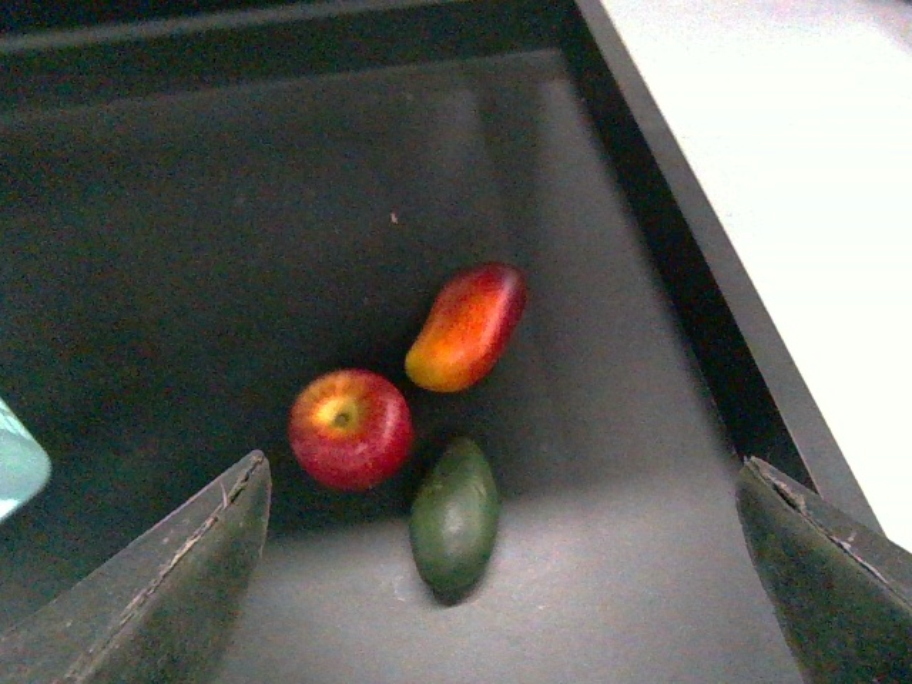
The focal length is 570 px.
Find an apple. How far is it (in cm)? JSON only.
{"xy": [352, 428], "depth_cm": 35.5}
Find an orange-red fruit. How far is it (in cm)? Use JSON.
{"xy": [468, 327], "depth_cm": 40.5}
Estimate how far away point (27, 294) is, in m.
0.493
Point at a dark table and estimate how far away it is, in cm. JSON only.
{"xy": [198, 213], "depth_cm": 53.9}
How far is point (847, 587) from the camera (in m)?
0.074
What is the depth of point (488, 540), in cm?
34.7
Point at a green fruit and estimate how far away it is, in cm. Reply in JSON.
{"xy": [456, 517], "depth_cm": 34.2}
